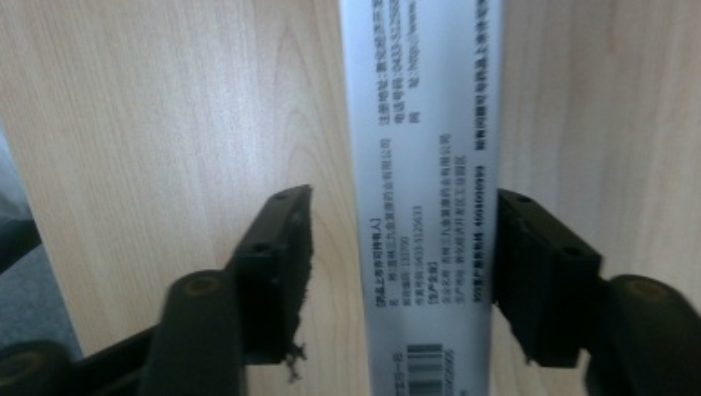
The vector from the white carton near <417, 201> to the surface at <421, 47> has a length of 3 centimetres.
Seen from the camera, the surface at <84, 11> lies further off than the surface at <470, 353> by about 6 centimetres.
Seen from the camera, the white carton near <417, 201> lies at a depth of 8 centimetres.
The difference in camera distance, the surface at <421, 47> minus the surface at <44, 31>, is -9 centimetres.
